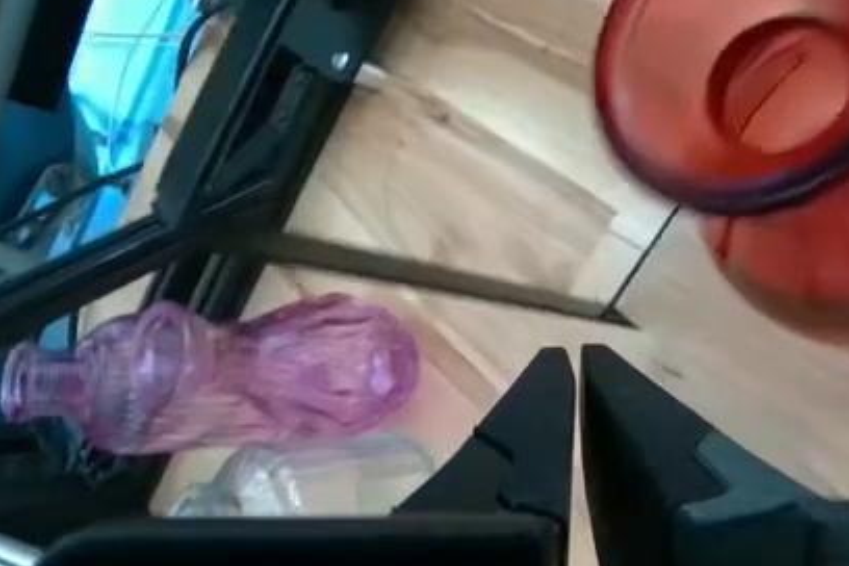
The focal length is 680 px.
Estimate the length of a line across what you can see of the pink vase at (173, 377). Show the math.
Real size ≈ 16.0 cm
Endpoints: (2, 388), (417, 363)
Size in the image = √((417 − 2)² + (388 − 363)²) = 416 px
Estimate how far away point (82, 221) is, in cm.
174.8
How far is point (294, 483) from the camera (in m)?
0.24
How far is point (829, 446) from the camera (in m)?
0.16
